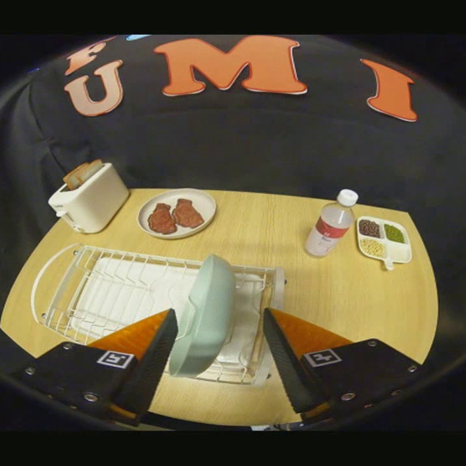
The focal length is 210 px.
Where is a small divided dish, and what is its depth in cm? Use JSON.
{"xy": [379, 248], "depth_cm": 36.9}
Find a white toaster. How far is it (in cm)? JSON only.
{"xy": [86, 204], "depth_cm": 43.9}
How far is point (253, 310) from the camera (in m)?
0.331
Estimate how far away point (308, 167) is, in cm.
44.1
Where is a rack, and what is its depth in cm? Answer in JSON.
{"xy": [120, 285], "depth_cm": 39.5}
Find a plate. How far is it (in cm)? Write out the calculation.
Position in the image: (200, 199)
Edges: (138, 223), (216, 204)
Apparent span = √((216 - 138)² + (223 - 204)²) = 80 px
Physical span ≈ 19.6 cm
Depth = focal length · physical span / apparent span = 210 · 19.6 / 80 = 51.5 cm
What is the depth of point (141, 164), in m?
0.552
